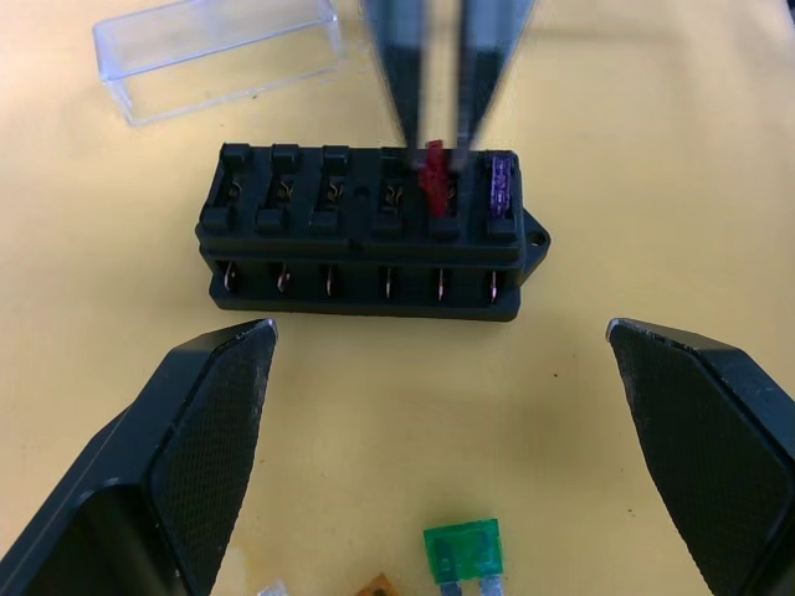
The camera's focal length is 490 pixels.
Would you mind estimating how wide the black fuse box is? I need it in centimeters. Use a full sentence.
For the black fuse box, the width is 4.6cm.
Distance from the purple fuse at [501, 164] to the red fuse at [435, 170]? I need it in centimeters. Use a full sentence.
The actual distance between the red fuse at [435, 170] and the purple fuse at [501, 164] is close to 1.9cm.
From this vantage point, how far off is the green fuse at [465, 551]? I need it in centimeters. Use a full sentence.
The green fuse at [465, 551] appears at a camera distance of 10.6cm.
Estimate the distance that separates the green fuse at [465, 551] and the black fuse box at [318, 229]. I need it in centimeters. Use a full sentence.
distance from the green fuse at [465, 551] to the black fuse box at [318, 229] is roughly 8.3cm
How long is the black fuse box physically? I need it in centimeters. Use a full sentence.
Based on the photo, the length of the black fuse box is estimated at 9.8cm.
